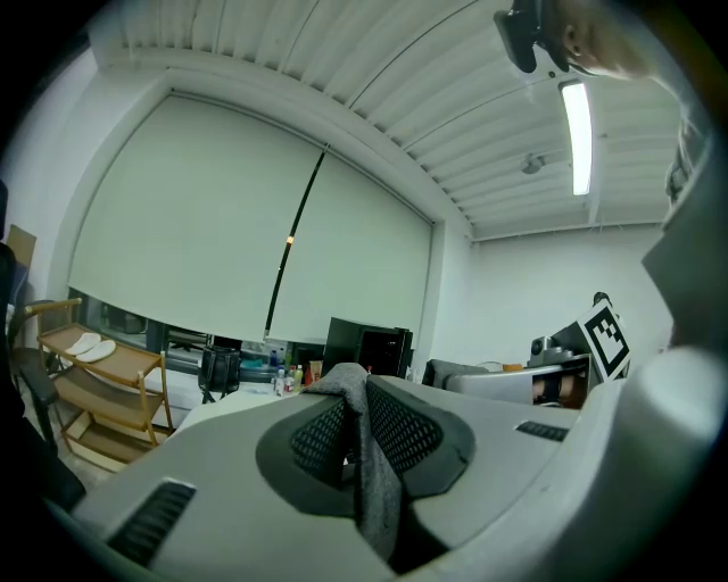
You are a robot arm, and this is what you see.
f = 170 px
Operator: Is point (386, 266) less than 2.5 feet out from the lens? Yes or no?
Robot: No.
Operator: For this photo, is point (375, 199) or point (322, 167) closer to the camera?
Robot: point (322, 167)
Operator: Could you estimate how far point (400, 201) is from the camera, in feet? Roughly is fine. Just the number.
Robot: 6
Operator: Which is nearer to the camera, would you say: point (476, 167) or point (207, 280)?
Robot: point (207, 280)
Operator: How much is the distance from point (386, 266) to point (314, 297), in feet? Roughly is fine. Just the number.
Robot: 3
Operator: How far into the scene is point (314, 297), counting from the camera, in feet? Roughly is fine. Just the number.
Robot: 4
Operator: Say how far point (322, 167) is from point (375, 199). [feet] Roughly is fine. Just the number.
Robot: 2
